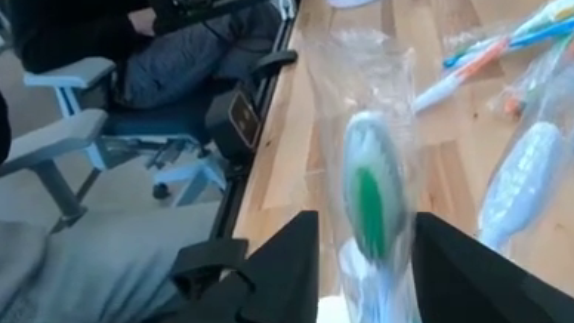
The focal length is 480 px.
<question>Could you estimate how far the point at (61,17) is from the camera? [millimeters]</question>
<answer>Estimated at 1216 millimeters.</answer>
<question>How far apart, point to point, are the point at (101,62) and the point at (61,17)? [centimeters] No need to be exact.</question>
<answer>15 centimeters</answer>
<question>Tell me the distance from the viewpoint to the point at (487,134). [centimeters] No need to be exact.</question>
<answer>36 centimeters, roughly.</answer>
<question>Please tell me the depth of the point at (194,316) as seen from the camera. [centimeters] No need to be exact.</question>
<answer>I'd estimate 6 centimeters.</answer>
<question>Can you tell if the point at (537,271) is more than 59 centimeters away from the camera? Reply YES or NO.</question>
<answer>NO.</answer>
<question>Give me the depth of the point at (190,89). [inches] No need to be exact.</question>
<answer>56 inches or so.</answer>
